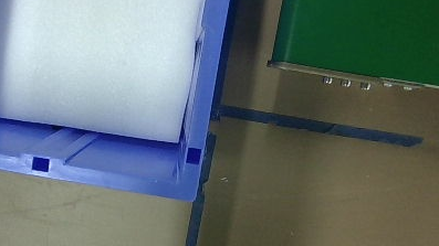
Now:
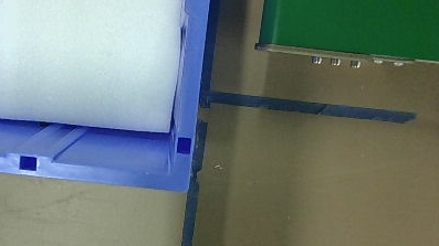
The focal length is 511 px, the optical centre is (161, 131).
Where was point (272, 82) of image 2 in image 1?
[282, 99]
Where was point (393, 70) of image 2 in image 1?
[402, 93]
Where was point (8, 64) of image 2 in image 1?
[25, 67]
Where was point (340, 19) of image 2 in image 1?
[352, 41]
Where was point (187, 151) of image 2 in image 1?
[196, 162]
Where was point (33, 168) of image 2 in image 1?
[45, 169]
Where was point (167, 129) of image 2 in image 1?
[176, 139]
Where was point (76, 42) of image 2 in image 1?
[93, 49]
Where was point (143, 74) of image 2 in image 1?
[156, 84]
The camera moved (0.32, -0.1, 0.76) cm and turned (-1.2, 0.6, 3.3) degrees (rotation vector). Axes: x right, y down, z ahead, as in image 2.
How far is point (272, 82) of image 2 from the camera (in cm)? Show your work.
In image 1: (282, 99)
Lens distortion: small
With the camera's turn undone = (282, 99) rotated by (1.2, -0.6, -3.3) degrees = (274, 82)
Shift in x = 274 - 272 = 2 px, too small to triangulate
Estimated depth ≈ 43.5 cm
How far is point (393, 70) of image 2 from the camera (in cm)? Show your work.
In image 1: (402, 93)
Lens distortion: small
With the camera's turn undone = (402, 93) rotated by (1.2, -0.6, -3.3) degrees = (393, 69)
Shift in y = 69 - 70 = -1 px, too small to triangulate
Estimated depth ≈ 43.0 cm
